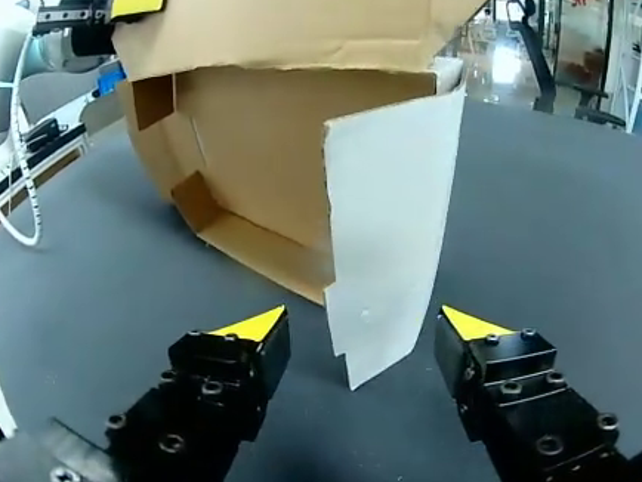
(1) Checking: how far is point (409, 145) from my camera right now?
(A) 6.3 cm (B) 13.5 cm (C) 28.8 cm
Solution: (A)
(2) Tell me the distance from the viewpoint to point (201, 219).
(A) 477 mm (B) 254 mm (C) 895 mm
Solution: (B)
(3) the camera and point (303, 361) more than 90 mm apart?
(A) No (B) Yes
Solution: (B)
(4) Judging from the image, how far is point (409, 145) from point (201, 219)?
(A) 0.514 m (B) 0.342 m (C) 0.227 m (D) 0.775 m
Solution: (C)
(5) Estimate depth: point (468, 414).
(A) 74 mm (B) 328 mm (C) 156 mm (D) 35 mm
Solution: (A)
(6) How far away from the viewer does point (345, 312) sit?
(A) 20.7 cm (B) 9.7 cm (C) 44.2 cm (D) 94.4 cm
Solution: (B)
